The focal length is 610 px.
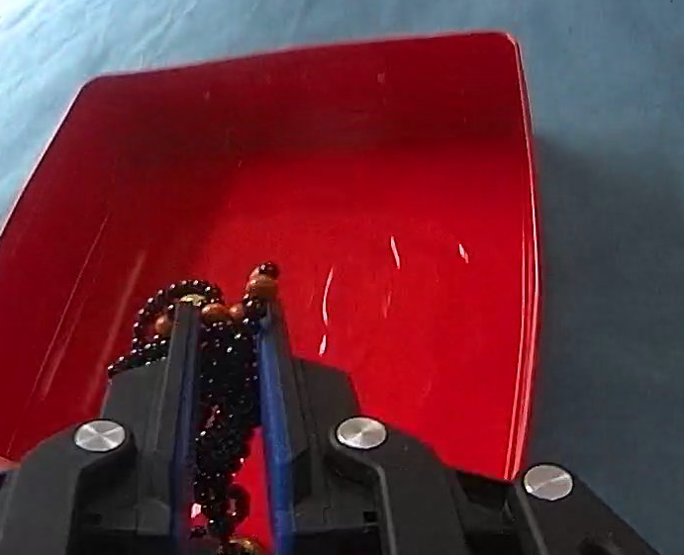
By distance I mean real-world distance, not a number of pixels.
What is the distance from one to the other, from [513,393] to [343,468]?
0.586 ft

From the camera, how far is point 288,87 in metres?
0.310

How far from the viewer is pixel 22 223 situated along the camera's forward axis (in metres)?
0.282

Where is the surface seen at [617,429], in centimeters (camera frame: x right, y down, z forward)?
(11.3, 6.5, 22.5)

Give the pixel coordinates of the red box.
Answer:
[426, 200]

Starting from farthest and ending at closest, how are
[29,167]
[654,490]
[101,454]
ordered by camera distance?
[29,167]
[654,490]
[101,454]

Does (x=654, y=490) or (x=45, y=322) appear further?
(x=45, y=322)

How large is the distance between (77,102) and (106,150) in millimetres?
37

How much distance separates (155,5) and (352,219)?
309 mm

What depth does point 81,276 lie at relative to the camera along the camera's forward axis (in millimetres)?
328

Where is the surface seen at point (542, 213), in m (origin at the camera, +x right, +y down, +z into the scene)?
(0.097, -0.027, 0.282)

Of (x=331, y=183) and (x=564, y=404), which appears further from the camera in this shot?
(x=331, y=183)

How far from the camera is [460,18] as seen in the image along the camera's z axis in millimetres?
364

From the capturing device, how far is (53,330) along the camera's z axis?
308 millimetres

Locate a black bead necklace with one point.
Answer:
(223, 410)

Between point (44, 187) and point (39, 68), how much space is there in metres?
0.249

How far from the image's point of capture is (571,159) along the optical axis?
29.1 centimetres

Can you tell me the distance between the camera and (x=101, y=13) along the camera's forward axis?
1.630 feet

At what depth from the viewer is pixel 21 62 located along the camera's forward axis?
487 mm
